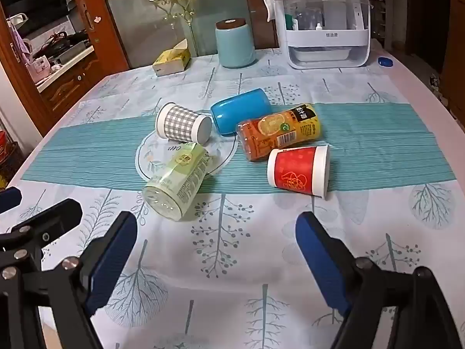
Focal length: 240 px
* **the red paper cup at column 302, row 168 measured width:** 2.2 inches
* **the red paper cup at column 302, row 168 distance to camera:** 10.9 inches
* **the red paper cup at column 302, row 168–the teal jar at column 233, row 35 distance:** 18.6 inches
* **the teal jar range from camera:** 23.6 inches
